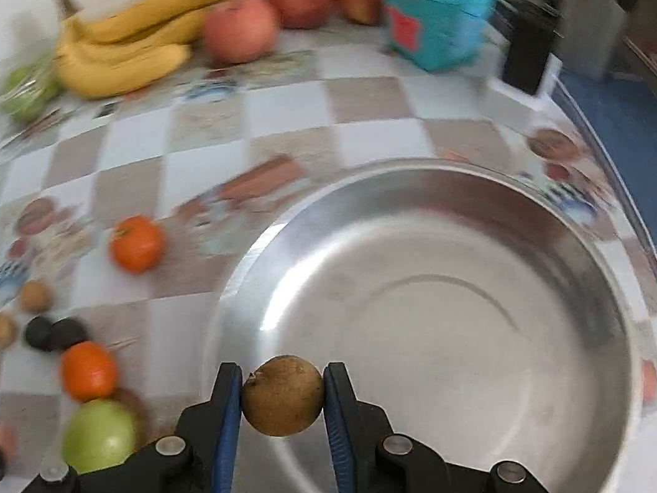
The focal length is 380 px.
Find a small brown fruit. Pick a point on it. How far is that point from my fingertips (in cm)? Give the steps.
Where the fingertips would meet: pixel (281, 381), depth ≈ 12.9 cm
Small brown fruit: pixel (284, 391), depth ≈ 10.9 cm
Ahead = object depth - fingertip depth = 10.9 - 12.9 = -2.0 cm
Right of the fingertips ≈ 0.1 cm
Down from the fingertips ≈ -0.3 cm
Total distance = sqrt(ahead^2 + right^2 + down^2) = sqrt((-2.0)^2 + 0.1^2 + (-0.3)^2) = 2.0 cm
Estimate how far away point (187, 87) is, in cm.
32.2
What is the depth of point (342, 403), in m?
0.094
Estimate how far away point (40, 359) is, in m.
0.226
